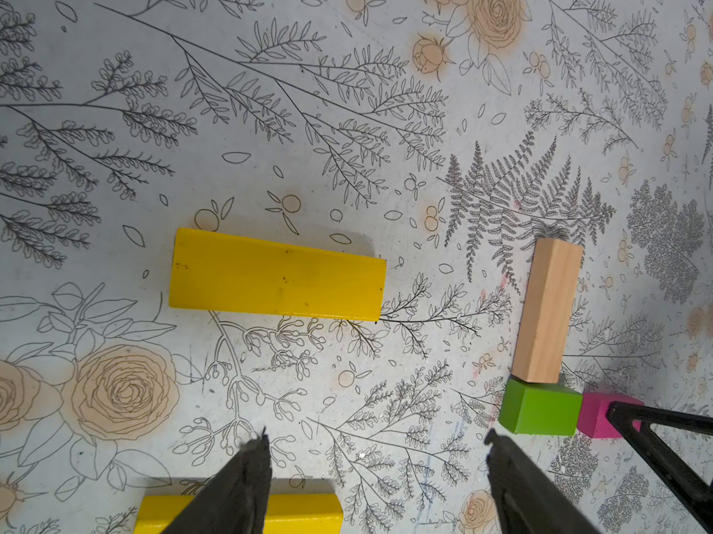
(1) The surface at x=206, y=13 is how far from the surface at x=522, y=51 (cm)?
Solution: About 17.3 centimeters, straight-line.
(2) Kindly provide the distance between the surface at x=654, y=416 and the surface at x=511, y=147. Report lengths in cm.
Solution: I'd say 20.7 centimeters.
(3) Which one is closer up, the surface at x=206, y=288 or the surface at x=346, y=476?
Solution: Pretty sure it's the surface at x=206, y=288.
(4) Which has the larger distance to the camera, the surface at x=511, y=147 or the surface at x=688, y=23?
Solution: The surface at x=688, y=23 is further.
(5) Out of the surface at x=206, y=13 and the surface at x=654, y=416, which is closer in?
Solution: The surface at x=206, y=13 is nearer the lens.
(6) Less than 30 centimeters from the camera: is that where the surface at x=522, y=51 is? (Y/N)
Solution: Y.
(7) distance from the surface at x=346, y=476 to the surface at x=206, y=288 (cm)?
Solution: Best guess: 12.2 centimeters.
